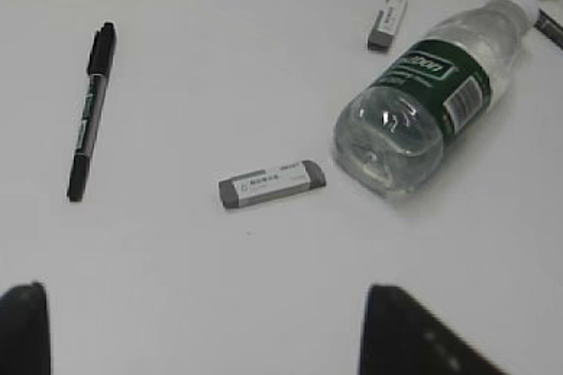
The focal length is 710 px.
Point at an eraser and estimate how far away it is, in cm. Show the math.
Location: (271, 184)
Endpoints: (220, 196), (321, 170)
Apparent span = √((321 - 220)² + (196 - 170)²) = 104 px
Real span ≈ 6.3 cm
Distance = focal length × real span / apparent span = 710 × 6.3 / 104 = 43.0 cm
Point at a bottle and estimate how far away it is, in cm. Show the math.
Location: (427, 90)
Endpoints: (407, 52), (475, 120)
Apparent span = √((475 - 407)² + (120 - 52)²) = 96 px
Real span ≈ 5.2 cm
Distance = focal length × real span / apparent span = 710 × 5.2 / 96 = 38.5 cm
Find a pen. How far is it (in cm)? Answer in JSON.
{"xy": [90, 110], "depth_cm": 44.1}
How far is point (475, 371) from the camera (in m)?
0.089
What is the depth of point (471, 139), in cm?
45.3
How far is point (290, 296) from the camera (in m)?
0.378
